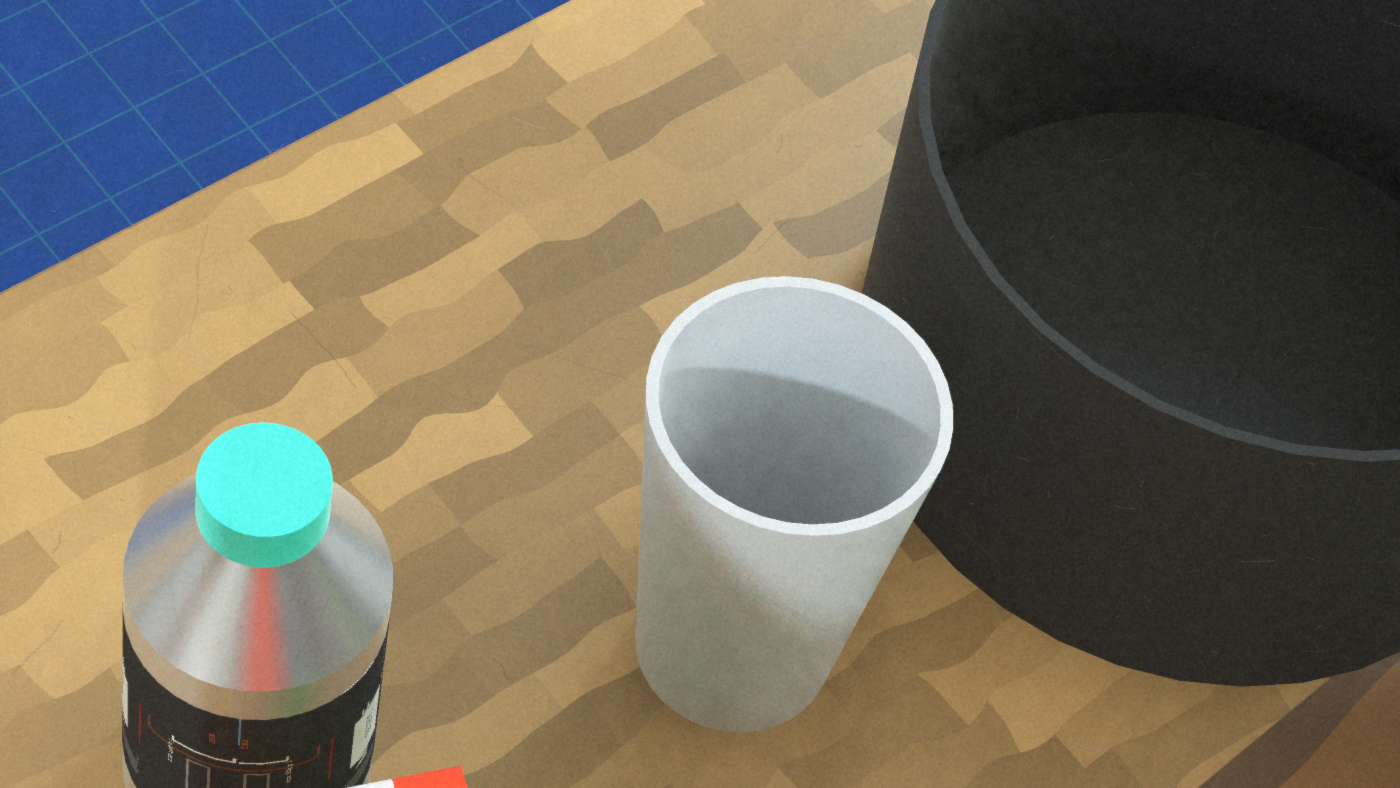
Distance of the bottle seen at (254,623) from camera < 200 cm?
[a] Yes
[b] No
[a] Yes
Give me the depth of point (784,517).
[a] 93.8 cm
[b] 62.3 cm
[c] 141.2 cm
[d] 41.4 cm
[a] 93.8 cm
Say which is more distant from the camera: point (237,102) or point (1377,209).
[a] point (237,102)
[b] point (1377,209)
[a] point (237,102)
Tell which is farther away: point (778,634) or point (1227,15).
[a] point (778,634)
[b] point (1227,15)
[b] point (1227,15)
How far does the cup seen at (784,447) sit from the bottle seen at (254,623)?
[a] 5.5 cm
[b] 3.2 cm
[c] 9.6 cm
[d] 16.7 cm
[d] 16.7 cm
